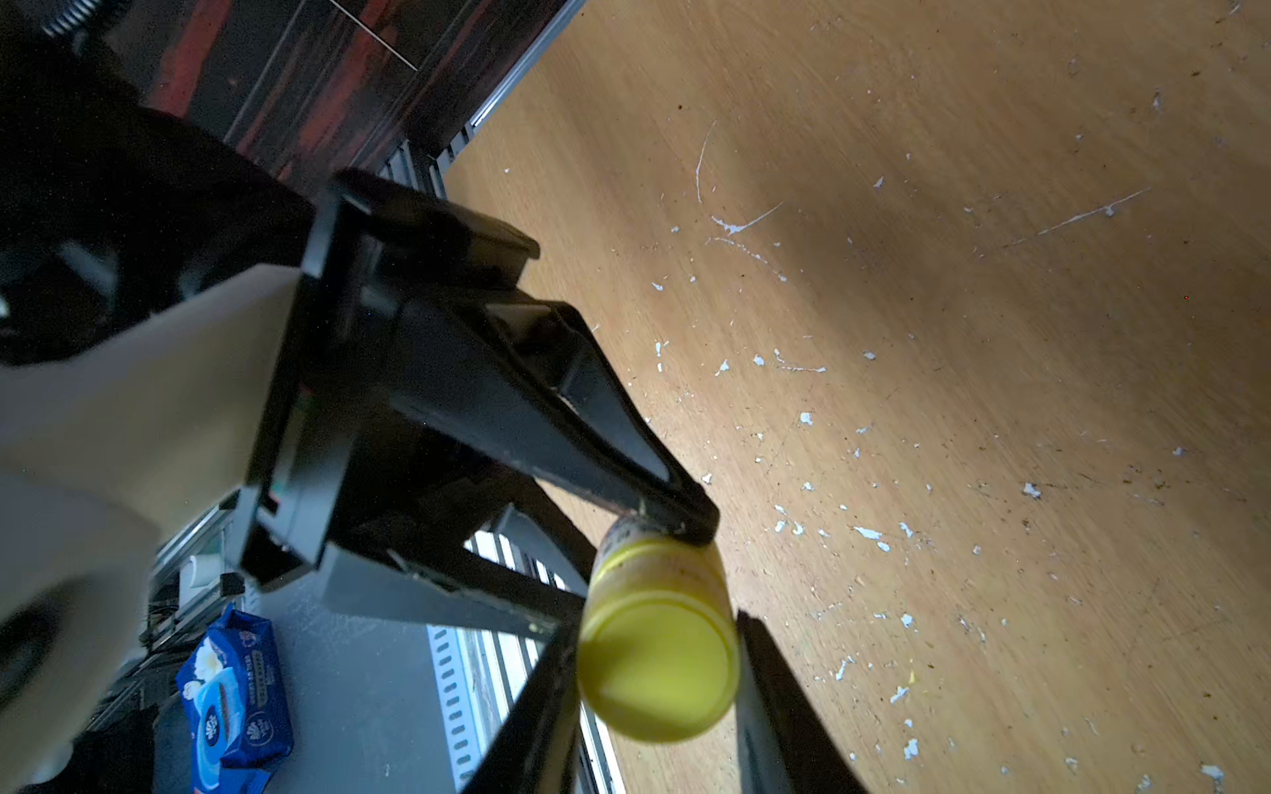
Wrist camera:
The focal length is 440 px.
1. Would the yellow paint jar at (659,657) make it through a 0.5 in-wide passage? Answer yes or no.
No.
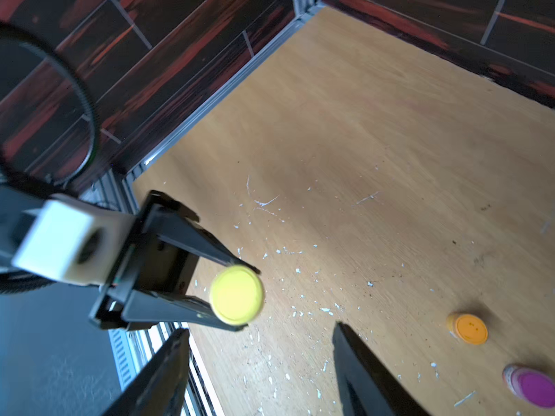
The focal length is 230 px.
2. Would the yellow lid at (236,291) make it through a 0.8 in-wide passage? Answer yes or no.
No.
